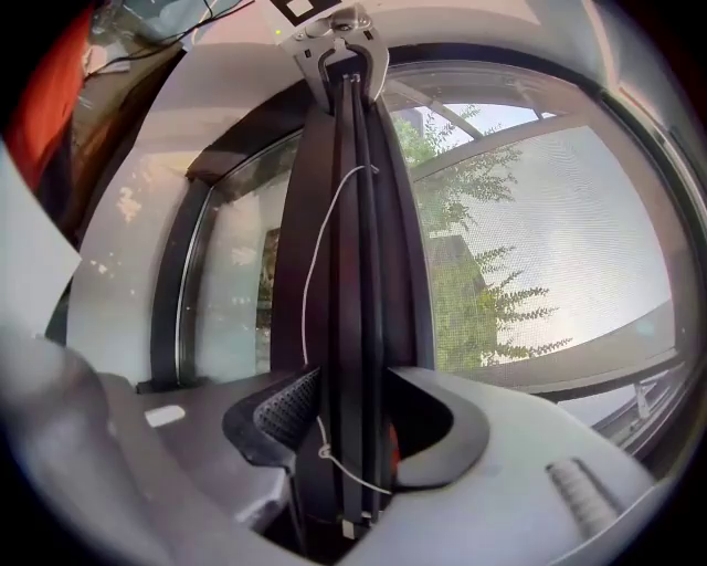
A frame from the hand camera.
Checking: how far is the spot at pixel <486, 307> from the spot at pixel <441, 238>? I need it in meters. Roughly is fine. Return JSON. -> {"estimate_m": 0.22}
Checking: how far is the spot at pixel <466, 276> from the spot at pixel <489, 233>? I need it in meters. Roughly is fine. Return JSON. -> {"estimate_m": 0.13}
Checking: how far is the spot at pixel <468, 324> from the spot at pixel <461, 363>? I need it in meters. Roughly is fine. Return JSON. -> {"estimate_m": 0.10}
Tell me which of the spot at pixel <489, 233> and the spot at pixel <441, 238> sits nearer to the lens. Return JSON. -> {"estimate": "spot at pixel <489, 233>"}
